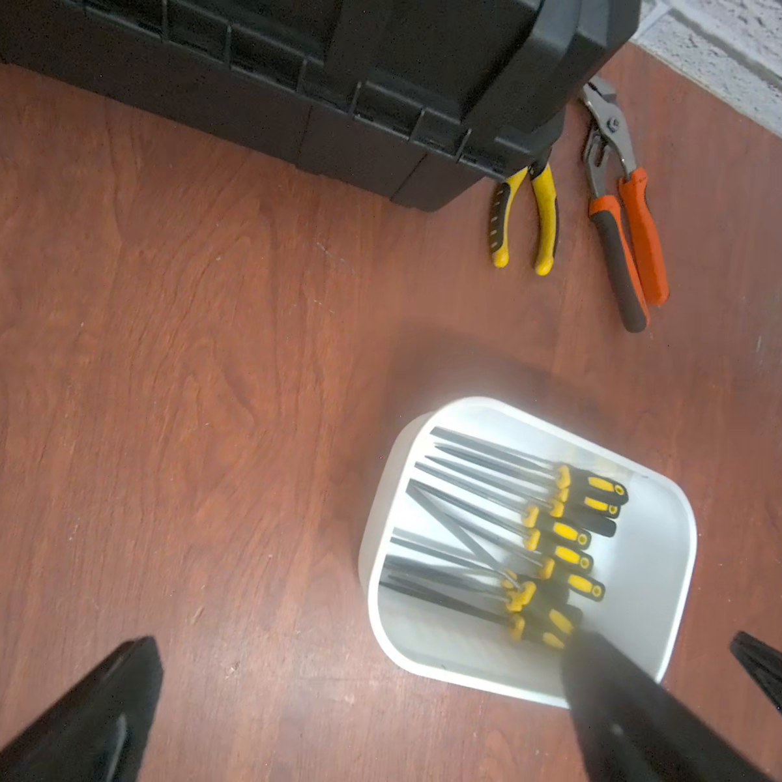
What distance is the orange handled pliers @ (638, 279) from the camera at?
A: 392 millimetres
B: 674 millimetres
A

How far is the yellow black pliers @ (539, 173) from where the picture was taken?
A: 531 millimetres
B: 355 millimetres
B

